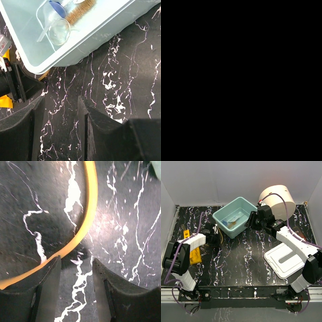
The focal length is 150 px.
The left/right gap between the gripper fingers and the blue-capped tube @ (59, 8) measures 0.010 m left.
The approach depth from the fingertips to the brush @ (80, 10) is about 0.272 m.
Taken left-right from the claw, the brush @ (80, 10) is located 0.043 m right.
